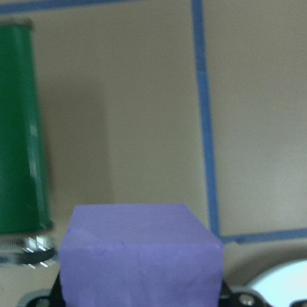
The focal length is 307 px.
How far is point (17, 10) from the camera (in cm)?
28.5
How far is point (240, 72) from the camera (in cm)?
28.6
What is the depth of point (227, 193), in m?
0.298
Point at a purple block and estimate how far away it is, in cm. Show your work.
Position in the image: (140, 258)
Edge pixels: (59, 261), (222, 261)
Size in the image = 222 - 59 = 163 px
Physical size ~ 6.1 cm
Depth = focal length * physical size / size in the image = 307 * 6.1 / 163 = 11.5 cm
